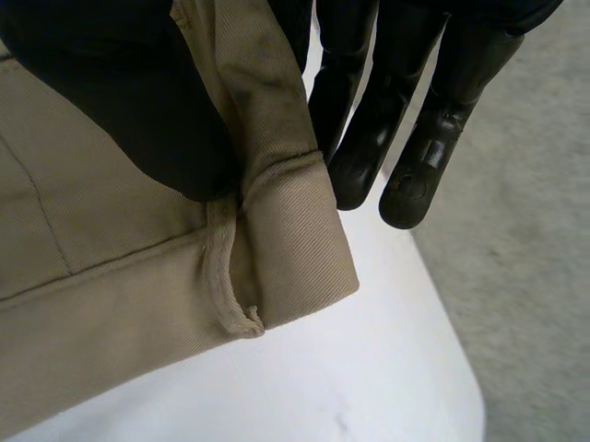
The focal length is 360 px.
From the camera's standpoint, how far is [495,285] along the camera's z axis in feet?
1.89

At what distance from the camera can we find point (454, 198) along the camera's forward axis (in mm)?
582

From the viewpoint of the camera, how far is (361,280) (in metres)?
0.41

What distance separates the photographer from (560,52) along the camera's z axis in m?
0.48

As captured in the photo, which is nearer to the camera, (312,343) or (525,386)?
(312,343)

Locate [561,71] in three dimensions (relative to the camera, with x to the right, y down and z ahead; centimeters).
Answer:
(36.1, -19.7, 48.1)

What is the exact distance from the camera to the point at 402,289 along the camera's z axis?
0.50m

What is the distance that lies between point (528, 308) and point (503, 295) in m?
0.04

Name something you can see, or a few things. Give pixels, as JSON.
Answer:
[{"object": "shorts", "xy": [111, 304]}]

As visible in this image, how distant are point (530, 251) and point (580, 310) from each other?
0.11m

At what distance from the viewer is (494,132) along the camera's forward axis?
53.4cm

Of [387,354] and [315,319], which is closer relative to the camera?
[315,319]

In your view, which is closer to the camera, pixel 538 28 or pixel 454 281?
pixel 538 28

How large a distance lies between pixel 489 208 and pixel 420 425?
336 mm

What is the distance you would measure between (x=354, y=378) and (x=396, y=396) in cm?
8.2

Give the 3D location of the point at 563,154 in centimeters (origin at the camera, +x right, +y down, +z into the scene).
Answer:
(37.6, -8.8, 49.7)

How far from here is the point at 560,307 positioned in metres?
0.54

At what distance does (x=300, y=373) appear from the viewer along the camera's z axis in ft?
0.91
